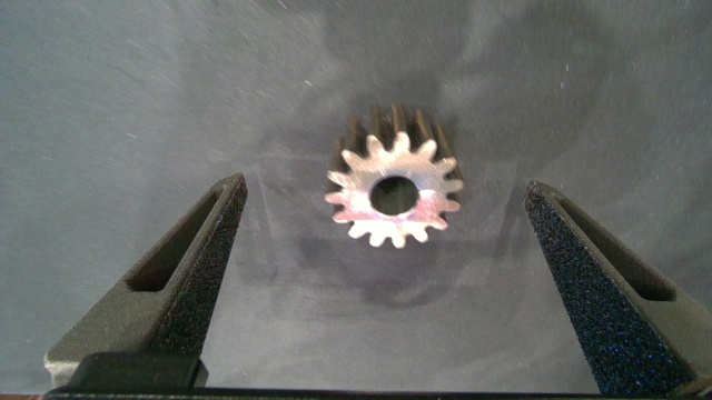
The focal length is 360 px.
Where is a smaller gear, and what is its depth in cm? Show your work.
Position in the image: (396, 181)
Endpoints: (332, 171), (461, 183)
Size in the image = √((461 − 332)² + (183 − 171)²) = 130 px
Actual size ≈ 3.9 cm
Depth = focal length × actual size ÷ size in the image = 360 × 3.9 ÷ 130 = 10.8 cm
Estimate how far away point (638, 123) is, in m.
0.122
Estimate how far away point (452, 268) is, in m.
0.161
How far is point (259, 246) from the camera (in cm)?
15.7
